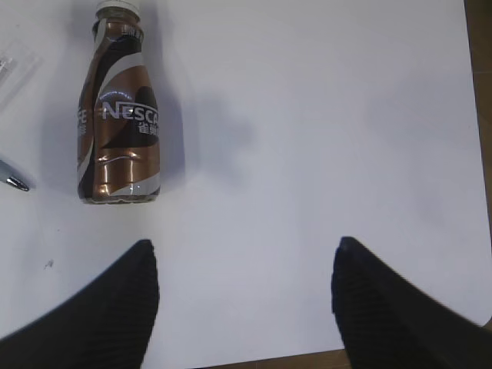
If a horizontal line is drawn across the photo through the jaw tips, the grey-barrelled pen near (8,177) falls above it.
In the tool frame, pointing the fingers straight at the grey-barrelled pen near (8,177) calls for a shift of 18.1 centimetres left and 5.5 centimetres down.
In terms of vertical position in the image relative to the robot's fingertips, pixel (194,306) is further down.
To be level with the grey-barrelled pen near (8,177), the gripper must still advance 17.4 centimetres.
